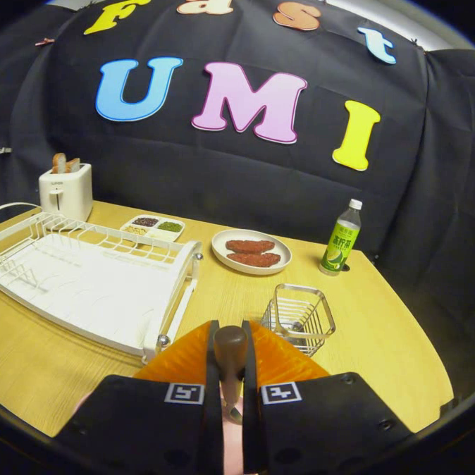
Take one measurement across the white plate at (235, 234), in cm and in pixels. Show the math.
Physical size ~ 19.7 cm
Edges: (211, 243), (290, 261)
Size in the image = sqrt((290 - 211)**2 + (261 - 243)**2) = 81 px
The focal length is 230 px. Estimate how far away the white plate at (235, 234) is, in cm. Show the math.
Depth = focal length * physical size / size in the image = 230 * 19.7 / 81 = 55.9 cm
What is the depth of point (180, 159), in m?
0.683
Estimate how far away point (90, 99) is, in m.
0.564
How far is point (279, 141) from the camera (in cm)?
66.9
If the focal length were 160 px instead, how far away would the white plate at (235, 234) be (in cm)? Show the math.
Depth = focal length * physical size / size in the image = 160 * 19.7 / 81 = 38.9 cm
